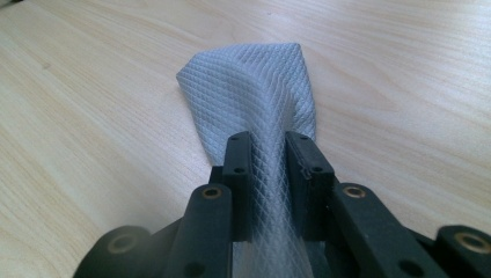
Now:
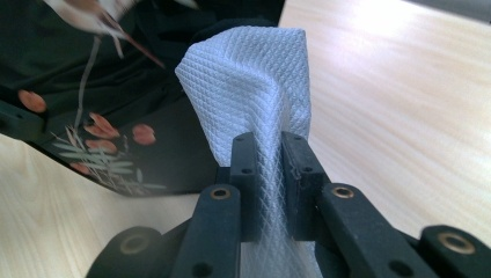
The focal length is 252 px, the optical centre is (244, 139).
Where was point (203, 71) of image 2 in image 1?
moved
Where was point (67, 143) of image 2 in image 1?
out of view
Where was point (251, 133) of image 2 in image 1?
moved
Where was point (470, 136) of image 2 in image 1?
out of view
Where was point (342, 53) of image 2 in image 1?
out of view
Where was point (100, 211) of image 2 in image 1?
out of view
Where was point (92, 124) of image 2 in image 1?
out of view
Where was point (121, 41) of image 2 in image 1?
out of view
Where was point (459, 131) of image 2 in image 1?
out of view
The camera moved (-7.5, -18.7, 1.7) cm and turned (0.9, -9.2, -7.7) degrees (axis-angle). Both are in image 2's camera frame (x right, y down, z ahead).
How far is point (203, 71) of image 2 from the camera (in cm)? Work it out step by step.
Same point in image 1: it moved, so can't triangulate
Estimated depth ≈ 11.2 cm
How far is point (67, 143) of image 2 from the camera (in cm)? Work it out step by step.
Same point in image 1: out of view, so can't triangulate
Estimated depth ≈ 18.0 cm
